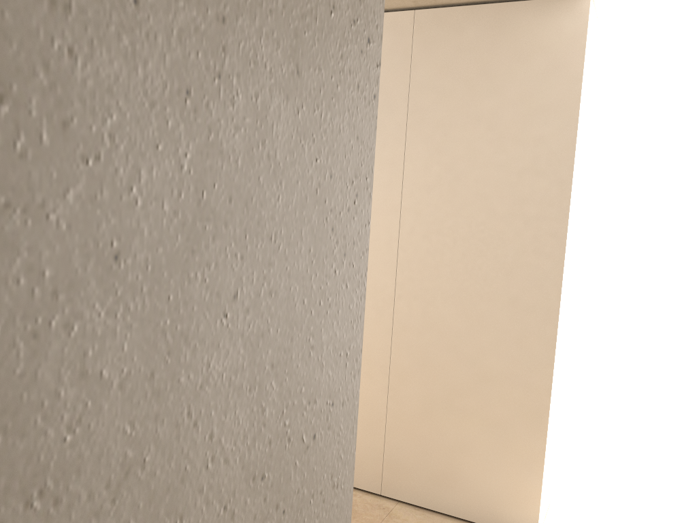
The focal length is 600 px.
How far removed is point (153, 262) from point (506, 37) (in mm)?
2782

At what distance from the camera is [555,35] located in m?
2.65

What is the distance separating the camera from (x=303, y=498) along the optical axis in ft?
1.46

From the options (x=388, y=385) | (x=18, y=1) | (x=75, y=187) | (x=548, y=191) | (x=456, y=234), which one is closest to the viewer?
(x=18, y=1)

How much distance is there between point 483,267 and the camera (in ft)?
9.39

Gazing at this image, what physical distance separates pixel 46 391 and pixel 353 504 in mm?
3103

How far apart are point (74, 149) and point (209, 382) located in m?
0.15

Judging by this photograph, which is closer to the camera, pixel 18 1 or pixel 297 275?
pixel 18 1

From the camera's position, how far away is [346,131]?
0.45 meters

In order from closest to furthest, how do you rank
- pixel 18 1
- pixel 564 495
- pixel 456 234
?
pixel 18 1 < pixel 456 234 < pixel 564 495

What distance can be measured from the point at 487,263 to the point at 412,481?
1192 millimetres

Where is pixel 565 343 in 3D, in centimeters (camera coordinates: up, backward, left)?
(-42, -313, -113)

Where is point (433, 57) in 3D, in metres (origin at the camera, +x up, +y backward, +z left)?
(0.98, -2.90, -0.41)

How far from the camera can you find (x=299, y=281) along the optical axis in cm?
41

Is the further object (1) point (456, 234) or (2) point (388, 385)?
(2) point (388, 385)

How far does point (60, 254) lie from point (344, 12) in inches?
10.9

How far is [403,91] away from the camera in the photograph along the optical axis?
2.98 metres

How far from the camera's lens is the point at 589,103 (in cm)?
297

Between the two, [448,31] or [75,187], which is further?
[448,31]

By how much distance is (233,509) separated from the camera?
364mm

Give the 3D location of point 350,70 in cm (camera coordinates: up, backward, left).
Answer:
(14, -44, 0)

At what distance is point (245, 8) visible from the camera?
0.33 metres

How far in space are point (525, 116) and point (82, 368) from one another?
8.96 feet
